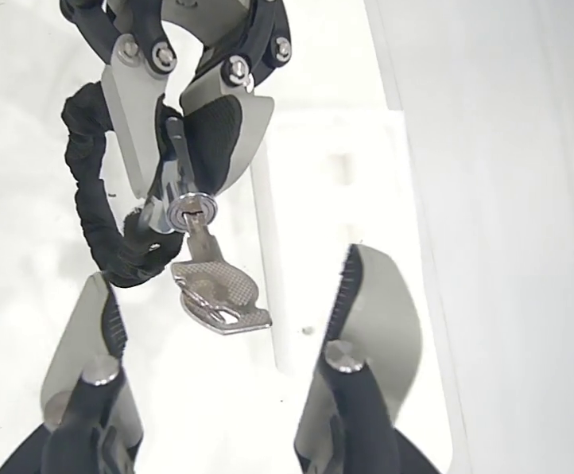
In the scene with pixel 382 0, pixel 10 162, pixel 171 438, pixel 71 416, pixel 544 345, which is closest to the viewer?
pixel 71 416

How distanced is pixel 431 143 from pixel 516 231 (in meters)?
0.557

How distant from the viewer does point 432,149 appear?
144.8cm

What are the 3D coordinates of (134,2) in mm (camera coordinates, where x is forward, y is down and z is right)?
(130, -80, -52)

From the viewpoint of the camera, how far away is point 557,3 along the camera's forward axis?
6.112 ft

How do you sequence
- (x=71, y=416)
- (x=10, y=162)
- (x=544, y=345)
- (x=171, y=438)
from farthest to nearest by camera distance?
(x=544, y=345)
(x=171, y=438)
(x=10, y=162)
(x=71, y=416)

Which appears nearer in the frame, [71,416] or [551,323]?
[71,416]

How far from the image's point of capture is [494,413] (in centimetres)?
153.3

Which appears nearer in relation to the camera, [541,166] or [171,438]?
[171,438]

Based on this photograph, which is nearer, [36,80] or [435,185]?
[36,80]

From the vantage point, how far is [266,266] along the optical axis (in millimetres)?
458

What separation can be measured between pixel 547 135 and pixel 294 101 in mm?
1710

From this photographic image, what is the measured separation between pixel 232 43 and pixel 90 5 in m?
0.055

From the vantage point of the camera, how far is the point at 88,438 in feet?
0.212

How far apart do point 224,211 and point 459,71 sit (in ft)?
4.667

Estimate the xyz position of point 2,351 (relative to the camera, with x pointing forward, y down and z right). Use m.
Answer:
(0.333, 0.113, -0.282)

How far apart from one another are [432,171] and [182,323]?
124.9 cm

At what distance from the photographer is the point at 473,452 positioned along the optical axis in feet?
4.822

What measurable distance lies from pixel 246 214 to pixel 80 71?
23.4cm

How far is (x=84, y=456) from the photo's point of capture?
0.061 m

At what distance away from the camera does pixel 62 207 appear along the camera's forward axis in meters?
0.369

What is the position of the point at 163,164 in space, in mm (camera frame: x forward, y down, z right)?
(156, -30, -52)

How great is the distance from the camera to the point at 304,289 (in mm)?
458
